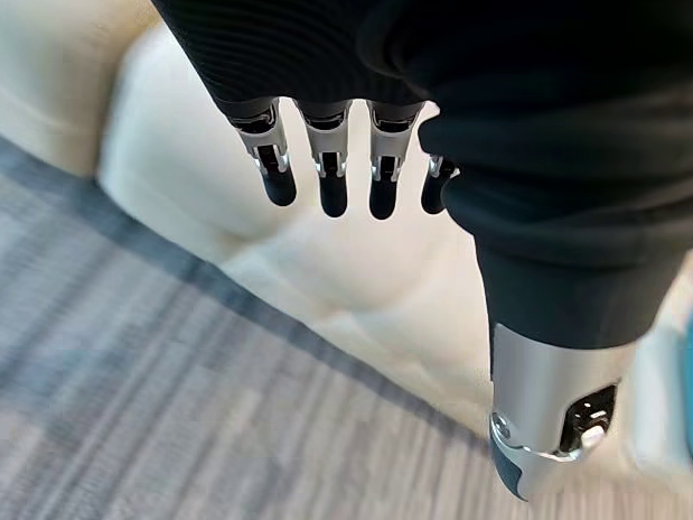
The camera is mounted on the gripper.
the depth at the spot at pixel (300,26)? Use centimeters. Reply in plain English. 7.0 cm.
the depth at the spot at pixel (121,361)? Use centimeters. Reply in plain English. 55.1 cm.
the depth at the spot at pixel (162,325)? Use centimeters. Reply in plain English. 59.8 cm.
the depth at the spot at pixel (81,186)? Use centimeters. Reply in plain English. 58.3 cm.
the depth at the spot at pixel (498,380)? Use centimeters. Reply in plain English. 6.3 cm.
